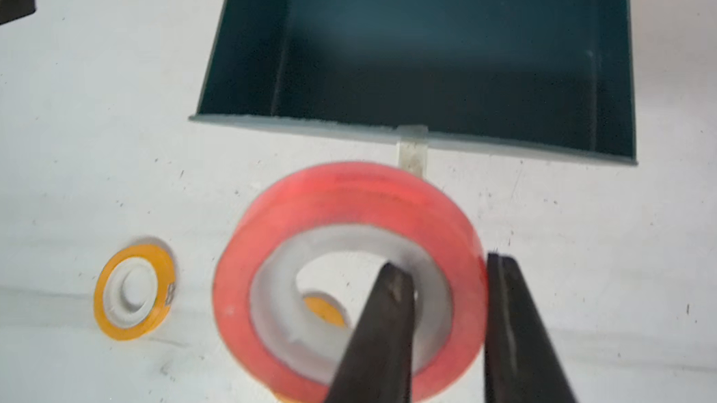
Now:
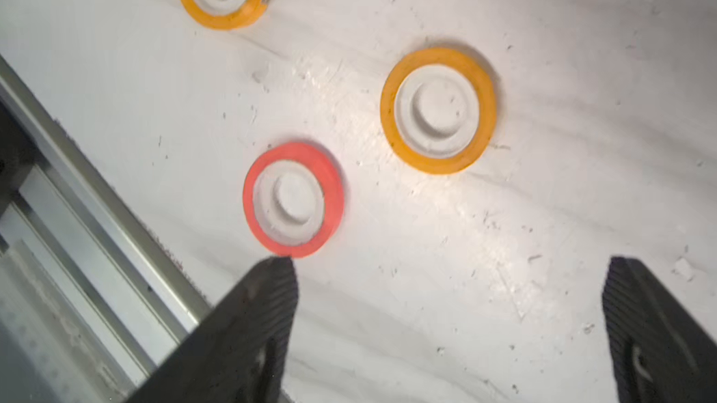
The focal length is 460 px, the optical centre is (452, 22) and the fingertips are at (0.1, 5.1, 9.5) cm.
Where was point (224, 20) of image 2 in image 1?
[135, 329]
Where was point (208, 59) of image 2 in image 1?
[122, 368]
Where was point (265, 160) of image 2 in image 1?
out of view
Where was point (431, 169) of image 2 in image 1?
[306, 402]
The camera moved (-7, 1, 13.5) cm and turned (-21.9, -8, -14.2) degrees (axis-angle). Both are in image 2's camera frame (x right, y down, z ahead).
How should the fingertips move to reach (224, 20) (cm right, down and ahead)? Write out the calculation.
Match in image 1: (135, 329)
Lens distortion: small, but non-square pixels can throw off triangulation
Depth ≈ 23.4 cm
Right of the camera = (x - centre x) · depth / focal length = (224 - 452) · 23.4 / 460 = -11.6 cm
Down from the camera = (y - centre y) · depth / focal length = (20 - 22) · 23.4 / 460 = -0.1 cm
Offset = (right, down, depth) - fingertips = (-11.6, -0.1, 23.4) - (0.1, 5.1, 9.5) = (-11.7, -5.2, 13.9) cm
Is that point where the fingertips would close? no
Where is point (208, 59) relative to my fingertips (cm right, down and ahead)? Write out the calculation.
Match in image 1: (122, 368)
Lens distortion: small, but non-square pixels can throw off triangulation
Depth ≈ 24.4 cm
Right of the camera ≈ -12.9 cm
Down from the camera ≈ 1.8 cm
Offset = (right, down, depth) - fingertips = (-12.9, 1.8, 24.4) - (0.1, 5.1, 9.5) = (-13.0, -3.3, 14.9) cm
Is that point where the fingertips would close? no
